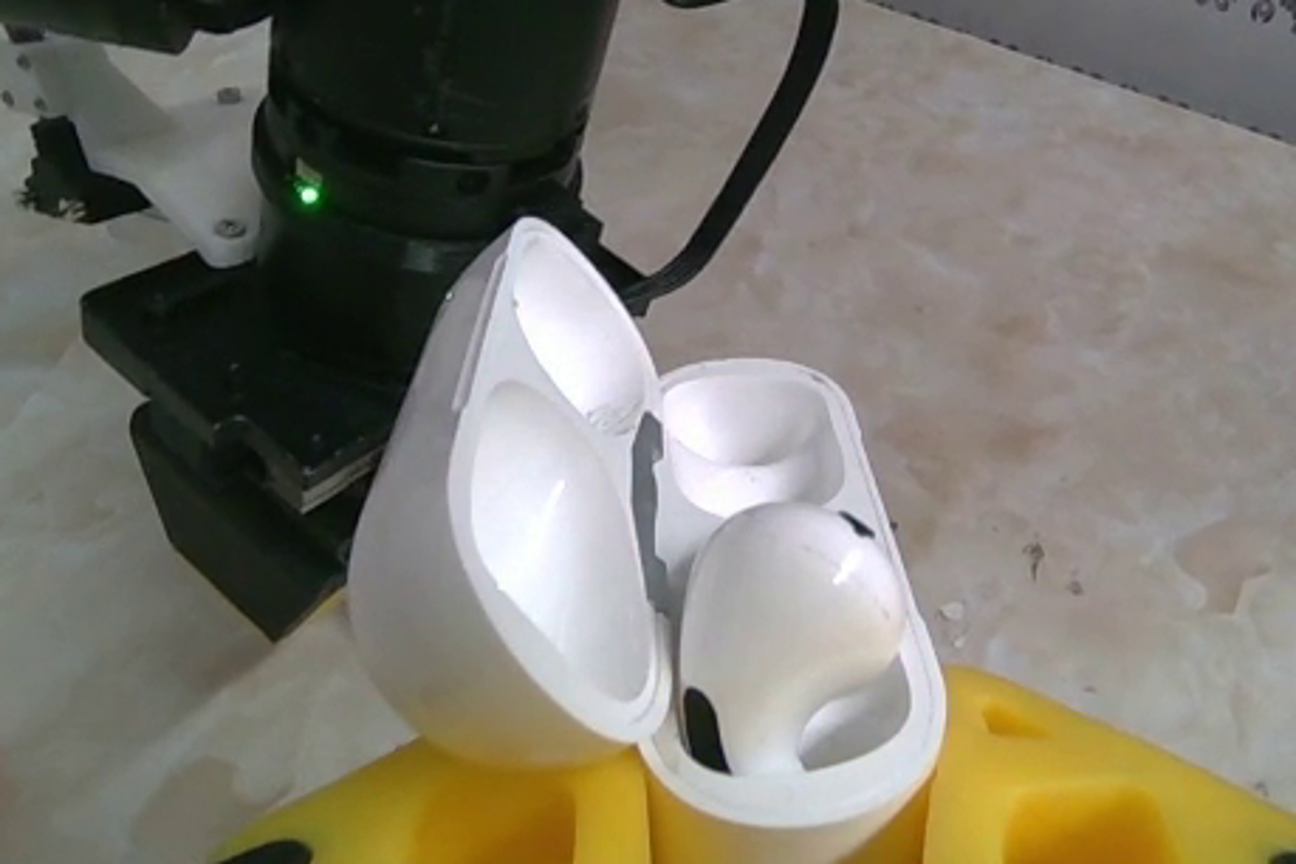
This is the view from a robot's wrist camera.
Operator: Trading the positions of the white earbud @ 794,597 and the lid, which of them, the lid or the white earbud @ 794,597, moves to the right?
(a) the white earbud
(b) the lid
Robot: (b)
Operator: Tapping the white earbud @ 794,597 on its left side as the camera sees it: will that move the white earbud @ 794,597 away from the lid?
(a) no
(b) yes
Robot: (b)
